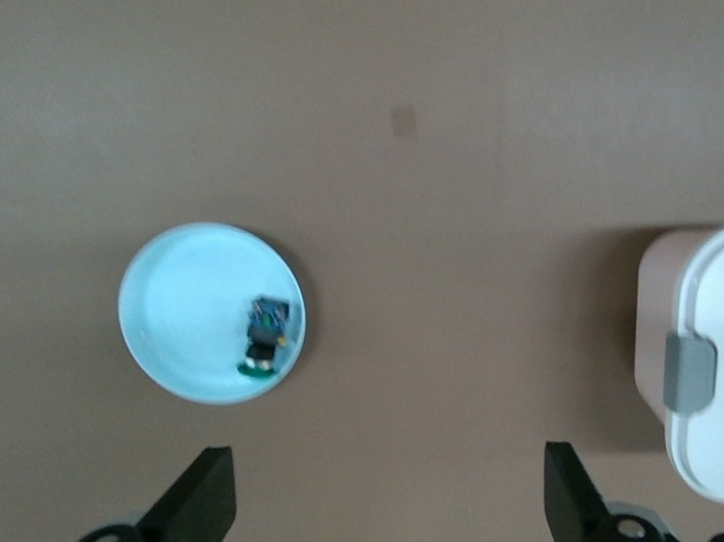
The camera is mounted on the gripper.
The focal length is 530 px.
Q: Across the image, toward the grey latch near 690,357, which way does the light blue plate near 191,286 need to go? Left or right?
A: Right
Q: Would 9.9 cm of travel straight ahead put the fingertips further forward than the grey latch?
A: Nope
